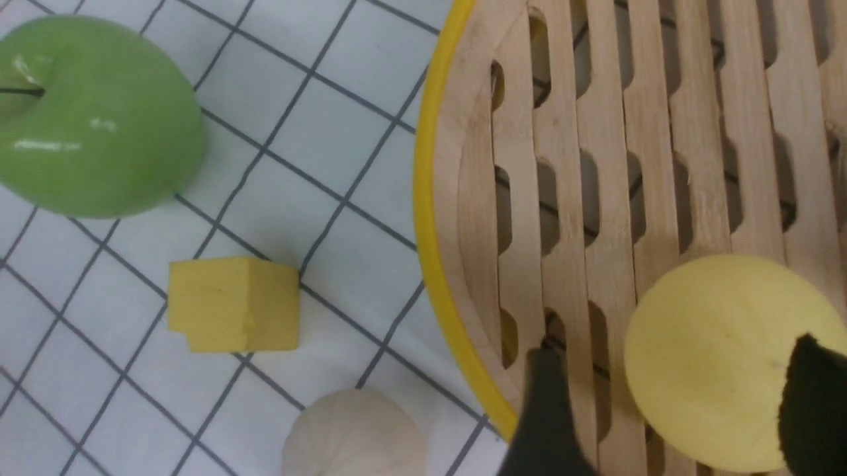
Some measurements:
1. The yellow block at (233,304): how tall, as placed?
3.5 cm
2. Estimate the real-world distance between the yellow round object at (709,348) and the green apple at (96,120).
21.8 cm
